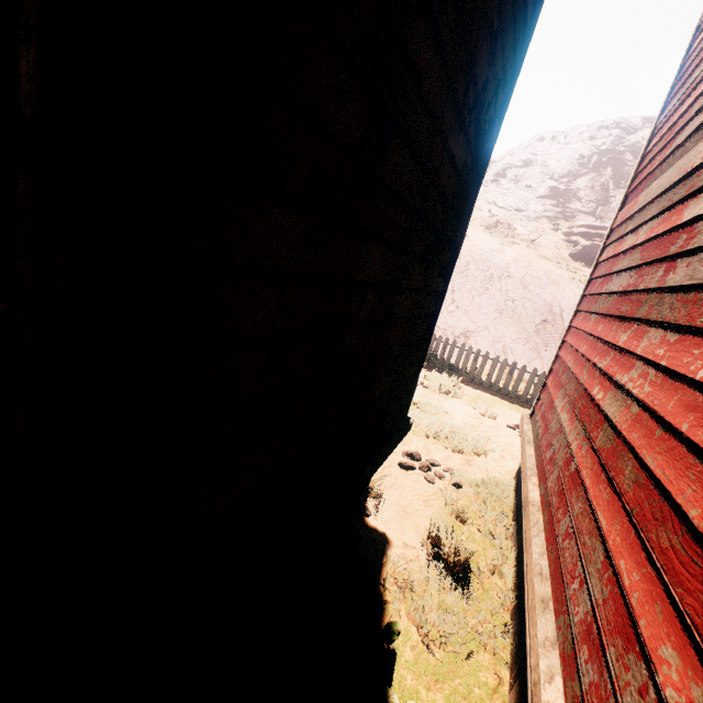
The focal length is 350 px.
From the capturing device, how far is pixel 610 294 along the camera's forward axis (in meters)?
3.43

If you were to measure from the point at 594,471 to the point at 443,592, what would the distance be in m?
1.85

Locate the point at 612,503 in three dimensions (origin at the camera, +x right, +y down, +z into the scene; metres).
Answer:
(1.33, 0.78, 1.80)

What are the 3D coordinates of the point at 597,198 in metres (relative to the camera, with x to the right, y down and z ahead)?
(20.70, -12.92, 29.64)

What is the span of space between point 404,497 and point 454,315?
9.98 m

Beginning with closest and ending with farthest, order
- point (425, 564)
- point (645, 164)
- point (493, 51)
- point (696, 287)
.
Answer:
1. point (696, 287)
2. point (493, 51)
3. point (425, 564)
4. point (645, 164)

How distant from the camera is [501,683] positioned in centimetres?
254

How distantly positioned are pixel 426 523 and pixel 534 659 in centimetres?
228

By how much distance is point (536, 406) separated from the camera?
5.06 m

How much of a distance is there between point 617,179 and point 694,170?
38.3 metres

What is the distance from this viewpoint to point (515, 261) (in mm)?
16016

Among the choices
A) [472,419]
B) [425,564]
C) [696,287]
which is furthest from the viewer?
[472,419]

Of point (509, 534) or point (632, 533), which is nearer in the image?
point (632, 533)

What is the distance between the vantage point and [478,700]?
7.82 feet

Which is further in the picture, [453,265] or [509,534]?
[509,534]

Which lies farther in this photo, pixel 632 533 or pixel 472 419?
pixel 472 419

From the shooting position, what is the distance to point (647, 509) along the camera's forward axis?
1.47 meters

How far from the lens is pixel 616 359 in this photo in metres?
2.53

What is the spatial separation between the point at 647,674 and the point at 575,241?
25.9m

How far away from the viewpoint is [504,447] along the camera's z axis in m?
6.53

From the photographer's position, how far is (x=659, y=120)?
4.13 metres

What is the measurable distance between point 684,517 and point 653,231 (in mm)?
2517

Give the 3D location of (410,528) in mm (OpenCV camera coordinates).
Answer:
(638, 1926, 3816)
